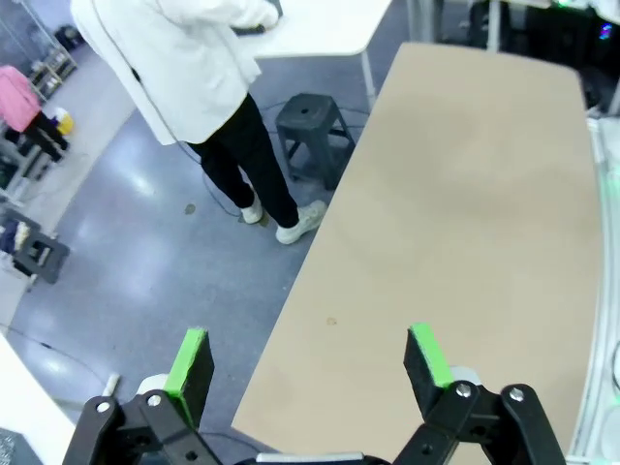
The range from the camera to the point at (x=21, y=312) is 221.6 centimetres.
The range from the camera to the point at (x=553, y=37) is 139.5 centimetres.
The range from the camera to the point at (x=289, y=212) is 164.6 centimetres.
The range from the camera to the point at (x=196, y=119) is 104.6 centimetres.
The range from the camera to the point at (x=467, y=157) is 73.8 centimetres.
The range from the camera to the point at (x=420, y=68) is 93.8 centimetres.
